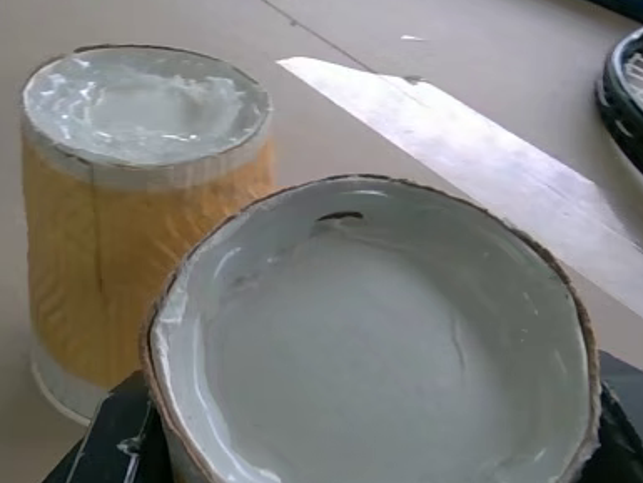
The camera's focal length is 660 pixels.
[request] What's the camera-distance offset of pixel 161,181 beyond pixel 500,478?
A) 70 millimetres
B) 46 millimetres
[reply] A) 70 millimetres
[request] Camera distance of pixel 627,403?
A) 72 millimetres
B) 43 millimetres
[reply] A) 72 millimetres
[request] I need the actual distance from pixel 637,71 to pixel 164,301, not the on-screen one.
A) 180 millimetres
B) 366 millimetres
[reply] B) 366 millimetres
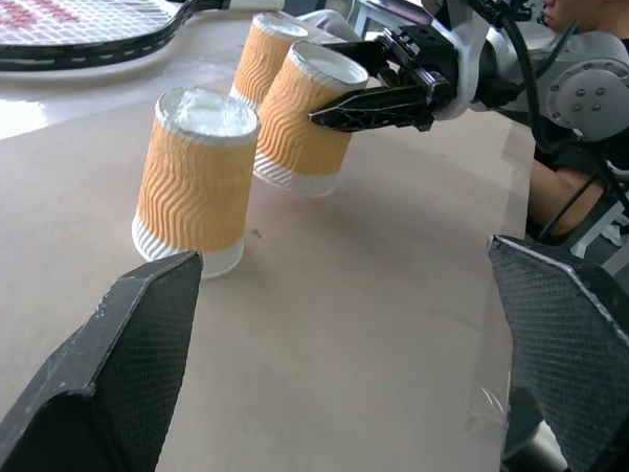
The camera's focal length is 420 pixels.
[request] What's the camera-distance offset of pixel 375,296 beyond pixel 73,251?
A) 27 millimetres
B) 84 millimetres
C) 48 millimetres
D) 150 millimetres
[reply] C) 48 millimetres
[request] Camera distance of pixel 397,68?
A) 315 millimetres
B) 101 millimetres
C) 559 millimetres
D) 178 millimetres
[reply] A) 315 millimetres
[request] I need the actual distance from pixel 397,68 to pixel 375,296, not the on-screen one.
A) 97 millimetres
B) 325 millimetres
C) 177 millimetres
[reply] C) 177 millimetres
